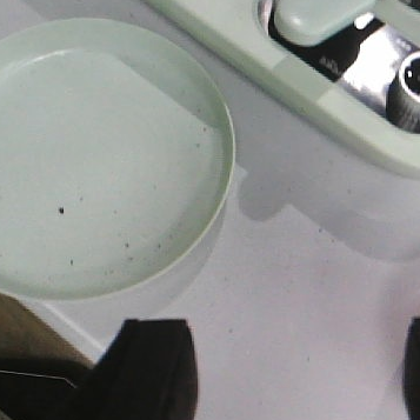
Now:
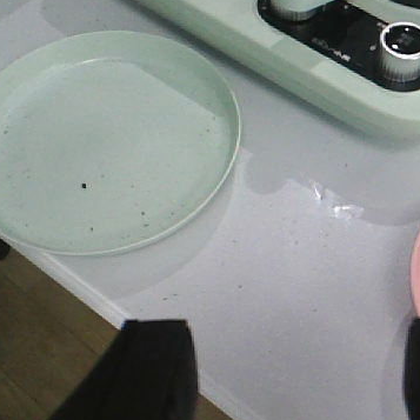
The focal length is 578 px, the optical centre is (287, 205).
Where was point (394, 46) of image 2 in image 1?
[414, 86]
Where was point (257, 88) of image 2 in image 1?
[253, 92]
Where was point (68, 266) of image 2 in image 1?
[48, 305]
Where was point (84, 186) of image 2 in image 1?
[61, 210]
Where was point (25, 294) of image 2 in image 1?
hidden
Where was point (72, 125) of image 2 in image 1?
[46, 132]
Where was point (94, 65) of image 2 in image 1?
[69, 54]
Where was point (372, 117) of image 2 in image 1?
[382, 158]
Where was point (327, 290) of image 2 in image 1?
[322, 336]
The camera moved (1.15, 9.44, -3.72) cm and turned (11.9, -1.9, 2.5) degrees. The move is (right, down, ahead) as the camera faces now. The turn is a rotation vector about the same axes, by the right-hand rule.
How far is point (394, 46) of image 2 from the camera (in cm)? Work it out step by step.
Match in image 1: (414, 86)
Lens distortion: small
Without the rotation = (414, 86) rotated by (-11.9, 1.9, -2.5) degrees = (429, 201)
Shift in y = 201 - 46 = 155 px
Pixels from centre = 201 - 205 = -4 px
Depth = (focal length * move down - pixels from centre * move ahead) / shift = (578 * 9.44 - (-4) * (-3.72)) / 155 = (5456.32 - 14.88) / 155 = 5441.44 / 155 = 35.1 cm
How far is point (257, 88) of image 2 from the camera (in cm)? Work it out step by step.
Match in image 1: (253, 92)
Lens distortion: small
Without the rotation = (253, 92) rotated by (-11.9, 1.9, -2.5) degrees = (271, 215)
Shift in y = 215 - 88 = 127 px
Pixels from centre = 215 - 205 = 10 px
Depth = (focal length * move down - pixels from centre * move ahead) / shift = (578 * 9.44 - 10 * (-3.72)) / 127 = (5456.32 - (-37.2)) / 127 = 5493.52 / 127 = 43.3 cm
